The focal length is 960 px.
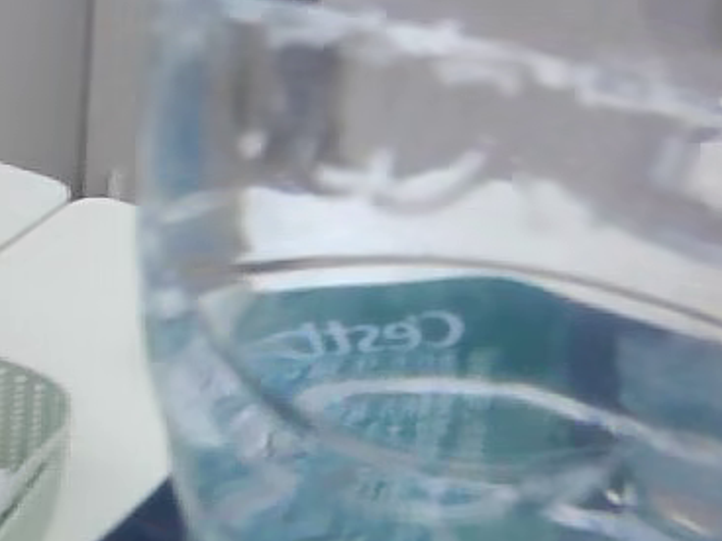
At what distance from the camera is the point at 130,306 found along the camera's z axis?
28.33 inches

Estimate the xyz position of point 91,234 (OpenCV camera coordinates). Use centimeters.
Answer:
(-21.3, -3.0, 79.3)

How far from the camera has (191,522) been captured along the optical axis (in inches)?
3.55

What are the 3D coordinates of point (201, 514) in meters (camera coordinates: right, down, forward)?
(-0.014, 0.022, 0.091)

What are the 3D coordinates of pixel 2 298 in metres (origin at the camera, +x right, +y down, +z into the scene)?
(-0.247, 0.018, 0.706)

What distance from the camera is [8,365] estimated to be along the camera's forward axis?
0.516m

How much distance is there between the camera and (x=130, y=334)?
2.276ft

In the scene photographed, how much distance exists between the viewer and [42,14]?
1.711 meters

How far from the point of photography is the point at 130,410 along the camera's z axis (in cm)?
63.0

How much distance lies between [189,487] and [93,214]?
754 mm

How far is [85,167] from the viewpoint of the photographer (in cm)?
201.1

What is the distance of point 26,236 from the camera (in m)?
0.778

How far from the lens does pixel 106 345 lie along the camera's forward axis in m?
0.680
